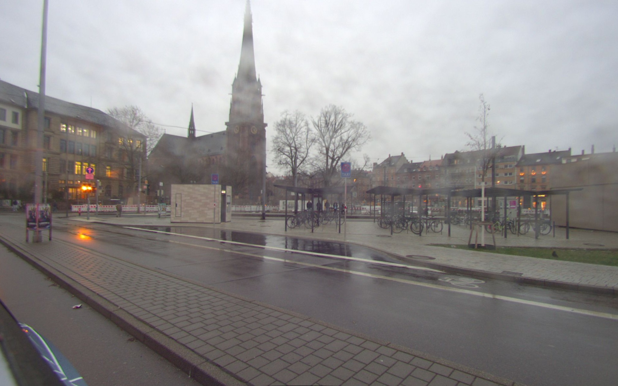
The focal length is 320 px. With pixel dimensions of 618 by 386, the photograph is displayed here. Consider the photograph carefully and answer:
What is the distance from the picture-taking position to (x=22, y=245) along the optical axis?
10117mm

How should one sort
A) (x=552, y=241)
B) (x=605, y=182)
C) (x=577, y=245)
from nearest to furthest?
(x=577, y=245), (x=552, y=241), (x=605, y=182)

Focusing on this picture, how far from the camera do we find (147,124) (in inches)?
2648

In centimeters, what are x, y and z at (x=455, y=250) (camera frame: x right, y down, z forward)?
(530, 200, 1126)

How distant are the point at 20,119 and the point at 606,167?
87.6 metres

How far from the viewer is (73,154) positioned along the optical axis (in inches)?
2861

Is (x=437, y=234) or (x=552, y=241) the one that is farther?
(x=437, y=234)

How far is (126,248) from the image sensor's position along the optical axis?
10.4m

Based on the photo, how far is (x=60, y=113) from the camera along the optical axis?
235 feet

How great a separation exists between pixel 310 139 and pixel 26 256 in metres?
54.3

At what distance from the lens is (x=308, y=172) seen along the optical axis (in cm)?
6143

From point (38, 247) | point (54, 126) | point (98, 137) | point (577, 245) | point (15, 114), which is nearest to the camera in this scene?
point (38, 247)

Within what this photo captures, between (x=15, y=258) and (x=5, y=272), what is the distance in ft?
6.70

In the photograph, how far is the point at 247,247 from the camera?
37.6 ft

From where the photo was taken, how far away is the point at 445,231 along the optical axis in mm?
19817

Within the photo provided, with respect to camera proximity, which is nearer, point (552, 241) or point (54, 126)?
point (552, 241)

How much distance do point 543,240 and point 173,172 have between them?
77.1 meters

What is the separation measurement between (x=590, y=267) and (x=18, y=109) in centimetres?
8512

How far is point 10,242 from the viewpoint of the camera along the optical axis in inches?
427

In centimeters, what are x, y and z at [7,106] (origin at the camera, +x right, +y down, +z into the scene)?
(-5628, -1576, 6095)

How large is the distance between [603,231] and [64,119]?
3500 inches

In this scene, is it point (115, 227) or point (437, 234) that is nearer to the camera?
point (437, 234)

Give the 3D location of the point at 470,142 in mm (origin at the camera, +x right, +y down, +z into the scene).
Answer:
(6648, -1911, 12859)
